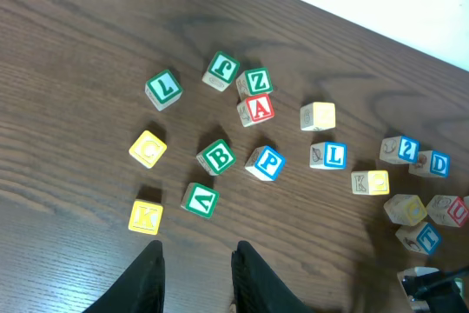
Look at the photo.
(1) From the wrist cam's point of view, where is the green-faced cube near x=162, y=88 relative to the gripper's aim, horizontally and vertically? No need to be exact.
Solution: 37mm to the left / 4mm up
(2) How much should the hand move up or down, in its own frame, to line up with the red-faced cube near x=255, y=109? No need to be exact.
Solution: 22mm down
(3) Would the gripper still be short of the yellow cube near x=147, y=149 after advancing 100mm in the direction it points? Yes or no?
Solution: Yes
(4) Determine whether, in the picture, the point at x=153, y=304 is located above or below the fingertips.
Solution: Below
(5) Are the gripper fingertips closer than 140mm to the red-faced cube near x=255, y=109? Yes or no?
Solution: No
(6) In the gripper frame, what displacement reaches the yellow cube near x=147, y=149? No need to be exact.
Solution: 52mm to the left / 51mm down / 199mm forward
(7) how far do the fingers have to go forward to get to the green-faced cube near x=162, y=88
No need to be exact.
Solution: 236mm
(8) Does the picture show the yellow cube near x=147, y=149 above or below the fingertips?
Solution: Above
